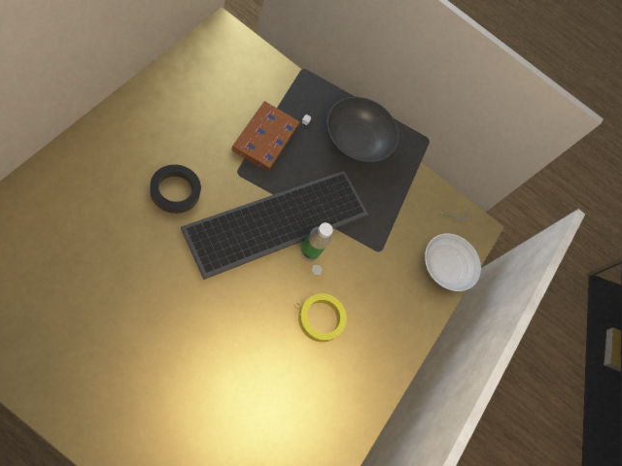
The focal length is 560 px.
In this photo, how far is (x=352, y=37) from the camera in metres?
1.70

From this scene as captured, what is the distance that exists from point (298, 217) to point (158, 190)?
32.4cm

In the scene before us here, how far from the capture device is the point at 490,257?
221.0cm

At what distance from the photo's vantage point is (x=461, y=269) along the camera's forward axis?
1402 millimetres

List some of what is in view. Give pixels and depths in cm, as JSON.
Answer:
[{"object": "bottle", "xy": [316, 242], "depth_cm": 121.6}, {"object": "bowl", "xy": [452, 262], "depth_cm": 140.3}]

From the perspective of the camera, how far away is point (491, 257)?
221.1cm

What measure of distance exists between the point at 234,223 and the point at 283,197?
0.452 feet

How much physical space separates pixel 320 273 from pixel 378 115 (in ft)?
1.55

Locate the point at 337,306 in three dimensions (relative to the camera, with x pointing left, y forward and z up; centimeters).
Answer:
(-6.0, 125.7, -16.4)

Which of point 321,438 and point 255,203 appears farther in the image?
point 255,203

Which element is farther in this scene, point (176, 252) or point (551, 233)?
point (551, 233)

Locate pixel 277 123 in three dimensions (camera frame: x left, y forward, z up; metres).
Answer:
(0.084, 1.405, 0.274)

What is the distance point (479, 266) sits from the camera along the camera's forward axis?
1381 millimetres

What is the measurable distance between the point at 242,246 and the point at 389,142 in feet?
1.61

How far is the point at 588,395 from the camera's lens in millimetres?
2071

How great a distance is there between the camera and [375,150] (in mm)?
1467

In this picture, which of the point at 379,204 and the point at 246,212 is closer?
the point at 246,212

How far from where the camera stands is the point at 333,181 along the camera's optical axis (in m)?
1.39
